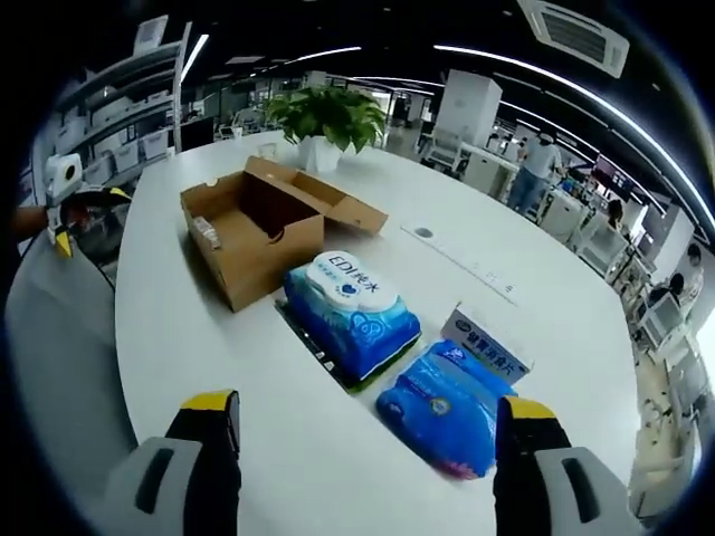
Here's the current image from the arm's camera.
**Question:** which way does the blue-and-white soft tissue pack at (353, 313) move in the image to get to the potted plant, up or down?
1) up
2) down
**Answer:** 1

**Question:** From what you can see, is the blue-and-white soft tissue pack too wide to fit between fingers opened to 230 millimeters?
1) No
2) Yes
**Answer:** 1

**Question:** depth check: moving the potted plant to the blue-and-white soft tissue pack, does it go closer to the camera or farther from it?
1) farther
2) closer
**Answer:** 2

